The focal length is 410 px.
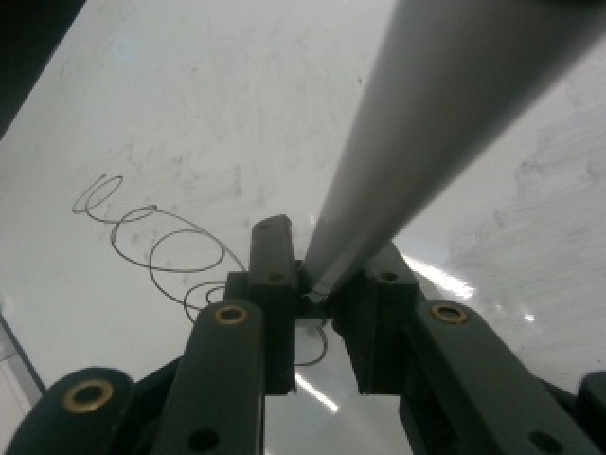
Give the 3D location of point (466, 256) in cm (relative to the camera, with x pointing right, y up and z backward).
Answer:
(4.5, -0.8, -11.5)

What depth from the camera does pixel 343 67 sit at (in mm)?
157

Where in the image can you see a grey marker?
(445, 122)

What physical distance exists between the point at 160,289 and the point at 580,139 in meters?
0.15

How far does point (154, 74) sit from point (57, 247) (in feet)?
0.34

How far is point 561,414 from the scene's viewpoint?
0.169 ft

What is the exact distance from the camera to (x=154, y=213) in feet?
0.59

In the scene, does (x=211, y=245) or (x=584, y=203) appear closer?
(x=584, y=203)

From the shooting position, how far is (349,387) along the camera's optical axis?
0.386 ft

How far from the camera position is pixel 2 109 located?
41.4 cm

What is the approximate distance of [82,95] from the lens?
24.6cm

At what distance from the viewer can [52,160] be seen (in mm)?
238

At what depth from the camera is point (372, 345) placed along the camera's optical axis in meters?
0.08

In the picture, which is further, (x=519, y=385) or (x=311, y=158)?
(x=311, y=158)

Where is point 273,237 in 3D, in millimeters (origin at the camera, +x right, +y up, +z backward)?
(-7, -2, -95)

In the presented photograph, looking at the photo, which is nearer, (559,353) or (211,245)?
(559,353)

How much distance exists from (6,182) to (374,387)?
28.0 cm
